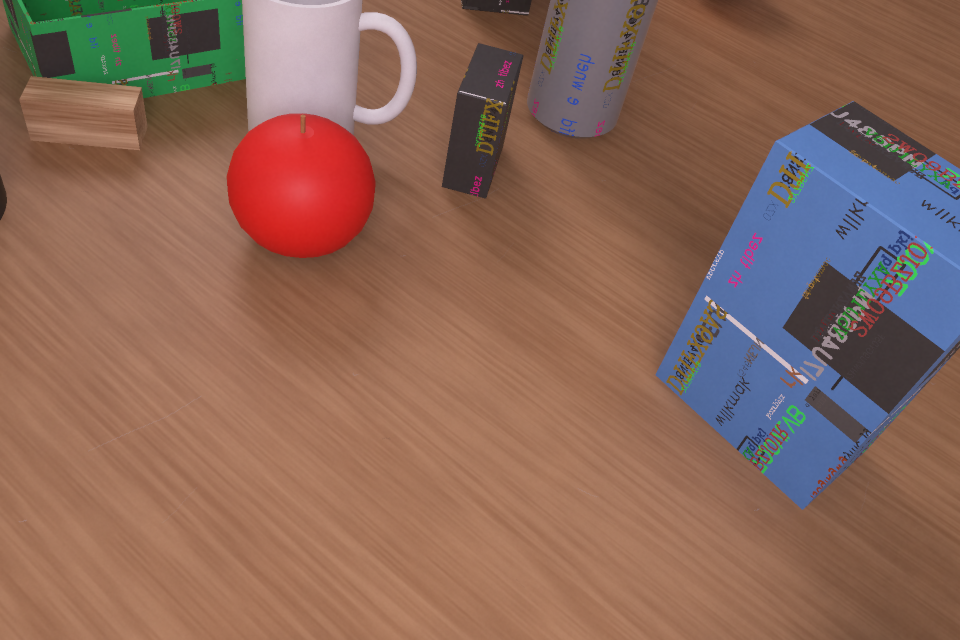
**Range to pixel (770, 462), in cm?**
44.6 cm

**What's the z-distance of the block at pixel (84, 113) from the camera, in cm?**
51.9 cm

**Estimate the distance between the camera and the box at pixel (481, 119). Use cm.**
52.1 cm

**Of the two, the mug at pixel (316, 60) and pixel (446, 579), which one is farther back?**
The mug at pixel (316, 60)

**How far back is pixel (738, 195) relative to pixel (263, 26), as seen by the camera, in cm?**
13.0 cm

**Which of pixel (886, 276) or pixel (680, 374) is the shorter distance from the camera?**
Pixel (886, 276)

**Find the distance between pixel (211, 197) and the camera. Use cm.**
52.5 cm

